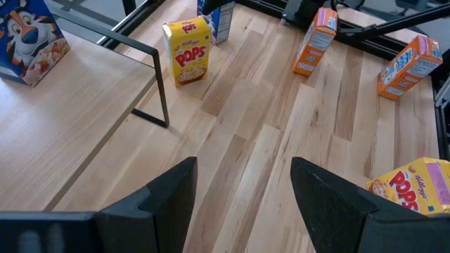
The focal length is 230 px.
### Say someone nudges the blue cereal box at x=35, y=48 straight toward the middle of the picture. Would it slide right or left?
right

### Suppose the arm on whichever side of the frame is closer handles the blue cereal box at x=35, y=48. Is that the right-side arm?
no

